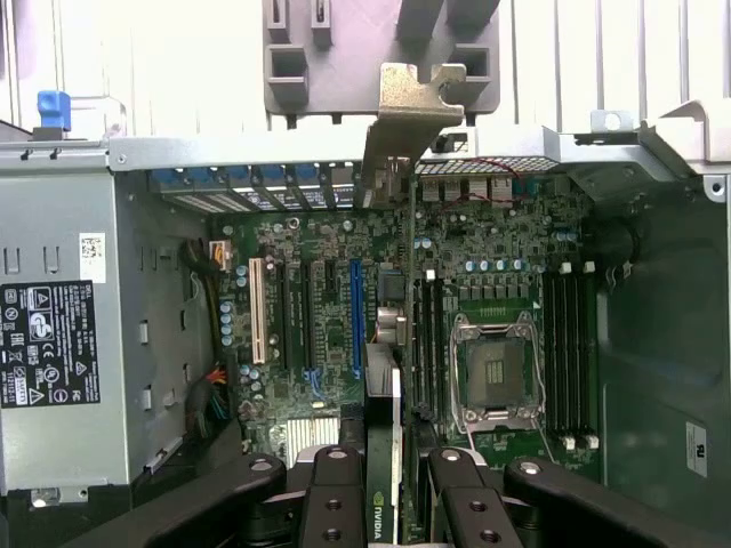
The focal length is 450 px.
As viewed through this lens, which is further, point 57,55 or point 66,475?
point 57,55

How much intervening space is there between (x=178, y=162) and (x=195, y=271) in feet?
0.357

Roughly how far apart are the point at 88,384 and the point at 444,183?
28.1 cm

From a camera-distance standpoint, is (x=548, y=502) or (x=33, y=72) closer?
(x=548, y=502)

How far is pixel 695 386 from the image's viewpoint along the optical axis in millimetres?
275

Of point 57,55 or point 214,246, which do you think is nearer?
point 214,246

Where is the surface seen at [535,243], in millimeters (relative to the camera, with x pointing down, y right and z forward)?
(-30, 146, 384)

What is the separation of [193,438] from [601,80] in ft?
1.481

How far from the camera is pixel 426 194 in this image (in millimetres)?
366

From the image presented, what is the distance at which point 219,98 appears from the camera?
39.2cm

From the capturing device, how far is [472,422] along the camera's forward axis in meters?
0.378

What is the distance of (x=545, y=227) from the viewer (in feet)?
1.261

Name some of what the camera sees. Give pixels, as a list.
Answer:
- gpu (394, 422)

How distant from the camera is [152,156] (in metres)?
0.226

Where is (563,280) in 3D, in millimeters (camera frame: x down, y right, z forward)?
(1, 170, 382)

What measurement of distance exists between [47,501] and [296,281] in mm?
215

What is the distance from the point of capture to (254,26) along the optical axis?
0.392 m

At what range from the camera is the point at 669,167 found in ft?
0.818
